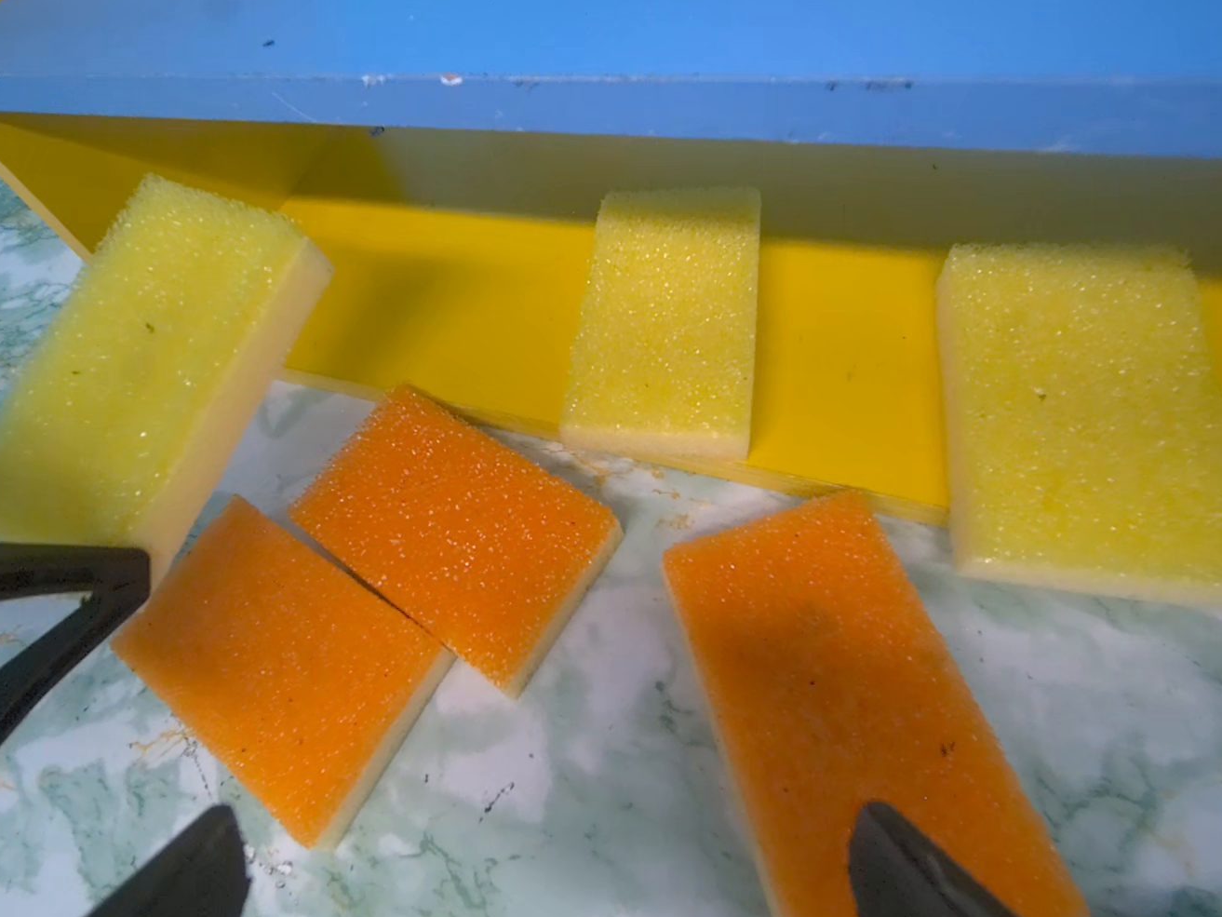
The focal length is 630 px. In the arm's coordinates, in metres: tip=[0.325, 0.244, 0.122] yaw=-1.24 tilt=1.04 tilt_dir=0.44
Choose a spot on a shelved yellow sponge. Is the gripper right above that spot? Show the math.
Shelved yellow sponge: pixel (665, 335)
Where the gripper would land: (596, 879)
Offset right in the image ≈ 0.040 m
Offset up in the image ≈ 0.167 m
Image right, in the arm's axes = (cos(yaw), sin(yaw)) = (cos(-1.24), sin(-1.24)) = (0.325, -0.946)
Image up, in the arm's axes = (-sin(yaw), cos(yaw)) = (0.946, 0.325)
Move = offset right · image right + offset up · image up = 0.040 · (0.325, -0.946) + 0.167 · (0.946, 0.325) = (0.171, 0.016) m
Goal = tip + move = (0.325, 0.244) + (0.171, 0.016) = (0.496, 0.260) m
Distance to move = √(0.171² + 0.016²) = 0.172 m
Lined up (within 0.02 m)? 0.172 ≥ 0.02, so no
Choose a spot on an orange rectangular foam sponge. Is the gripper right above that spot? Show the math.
Orange rectangular foam sponge: pixel (845, 715)
Where the gripper would land: (596, 879)
Offset right in the image ≈ 0.075 m
Offset up in the image ≈ 0.037 m
Image right, in the arm's axes = (cos(yaw), sin(yaw)) = (cos(-1.24), sin(-1.24)) = (0.325, -0.946)
Image up, in the arm's axes = (-sin(yaw), cos(yaw)) = (0.946, 0.325)
Move = offset right · image right + offset up · image up = 0.075 · (0.325, -0.946) + 0.037 · (0.946, 0.325) = (0.059, -0.059) m
Goal = tip + move = (0.325, 0.244) + (0.059, -0.059) = (0.384, 0.185) m
Distance to move = √(0.059² + (-0.059)²) = 0.083 m
Lined up (within 0.02 m)? 0.083 ≥ 0.02, so no
